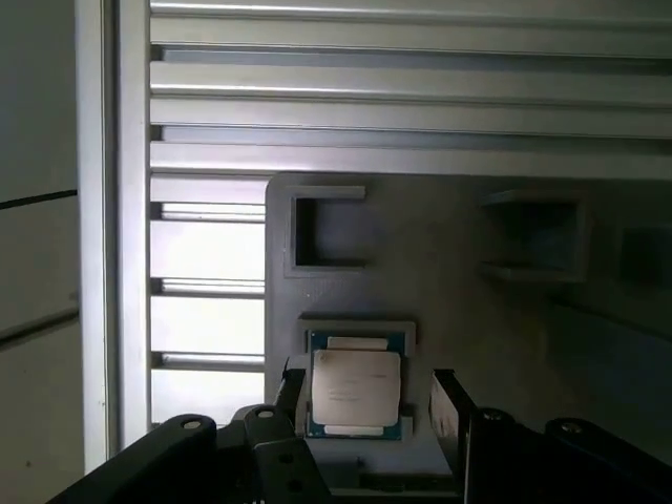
What distance is the point at (518,275) from the camera at (inches)? Format: JSON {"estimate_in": 6.8}
Guess how far the point at (83,107) is from the lens. In inches, please. Format: JSON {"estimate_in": 8.2}
Say the depth of the point at (260,355). In inches, please. Format: JSON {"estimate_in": 8.7}
